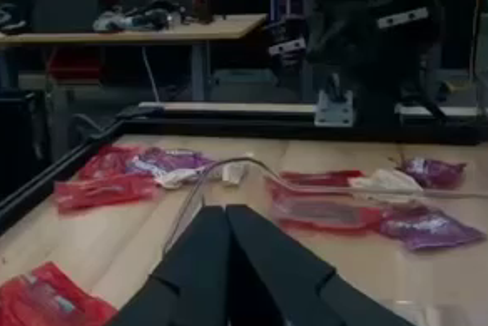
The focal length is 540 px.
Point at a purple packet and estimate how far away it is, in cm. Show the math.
Pixel: (423, 226)
Endpoints: (380, 229), (473, 229)
Size in pixels = 473 - 380 = 93 px
True size ≈ 8.1 cm
Depth = focal length * true size / size in pixels = 540 * 8.1 / 93 = 47.0 cm
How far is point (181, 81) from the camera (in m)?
3.097
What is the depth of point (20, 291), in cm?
42.4
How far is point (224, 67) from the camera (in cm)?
385.2
